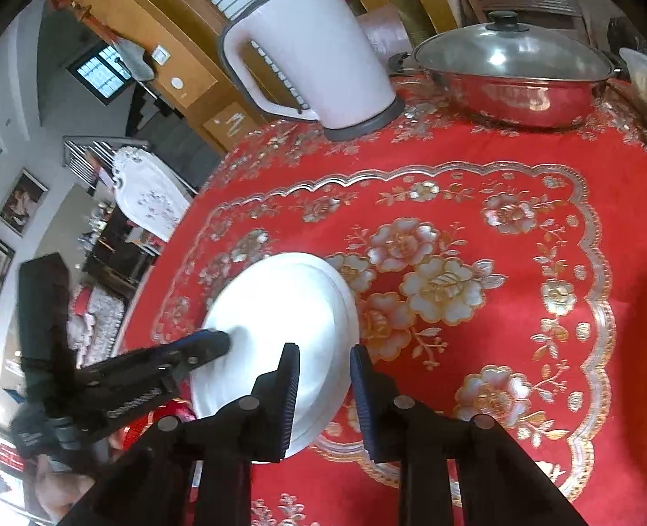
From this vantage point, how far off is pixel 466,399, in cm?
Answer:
13 centimeters
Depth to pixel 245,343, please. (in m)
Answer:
0.18 meters
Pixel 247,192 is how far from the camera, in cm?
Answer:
44 centimeters
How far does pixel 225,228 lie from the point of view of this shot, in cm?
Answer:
41 centimeters
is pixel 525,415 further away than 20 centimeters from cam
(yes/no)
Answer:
No
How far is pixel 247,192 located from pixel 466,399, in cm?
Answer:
43 centimeters
